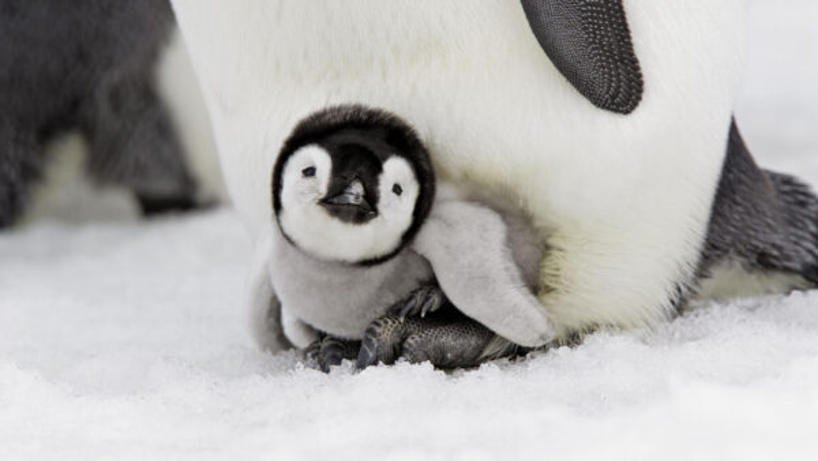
width of the baby penguin chick seen at (386, 250) in cm? Round it.
About 12cm

What's the distance from my viewpoint to the baby penguin chick seen at (386, 250) in cm? Round it.
About 108cm

